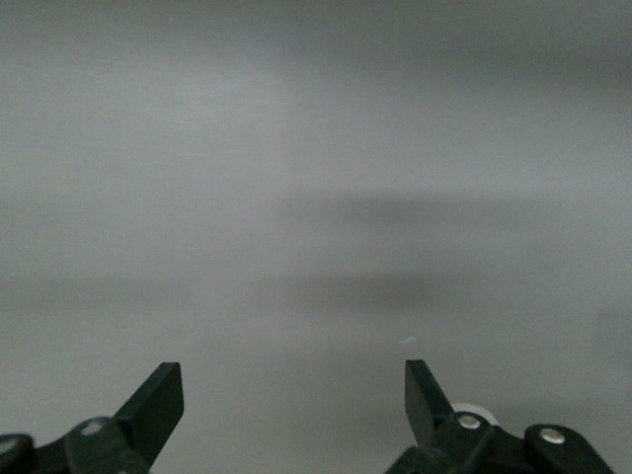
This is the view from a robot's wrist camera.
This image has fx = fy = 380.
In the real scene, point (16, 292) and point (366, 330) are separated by 14.4 inches, point to point.
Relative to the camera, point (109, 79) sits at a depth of 13.4 inches.
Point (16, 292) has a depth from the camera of 15.3 inches.
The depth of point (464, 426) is 4.1 inches.
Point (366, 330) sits 16.2 inches from the camera.
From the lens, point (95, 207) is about 14.6 inches away.
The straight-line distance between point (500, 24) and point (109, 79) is 14.0 inches.
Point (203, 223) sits 14.9 inches from the camera.
